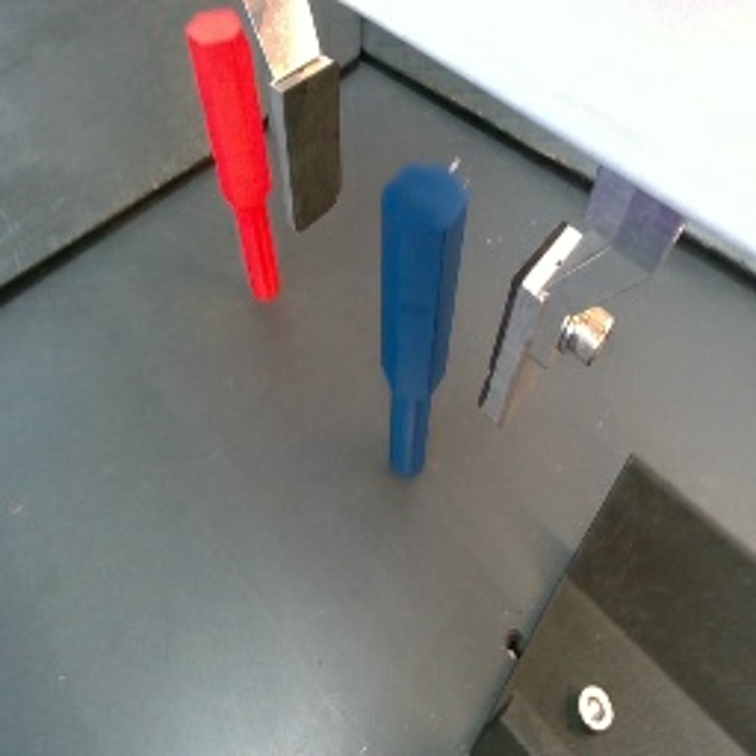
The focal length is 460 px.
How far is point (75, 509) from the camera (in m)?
0.189
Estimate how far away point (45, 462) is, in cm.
19.9
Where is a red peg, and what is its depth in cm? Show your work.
Location: (225, 69)
Edge pixels: (217, 159), (263, 149)
Span in the image = √((263 - 217)² + (159 - 149)²) = 47 px
Actual span ≈ 1.9 cm
Depth = focal length × actual span / span in the image = 460 × 1.9 / 47 = 18.6 cm
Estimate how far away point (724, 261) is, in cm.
24.8
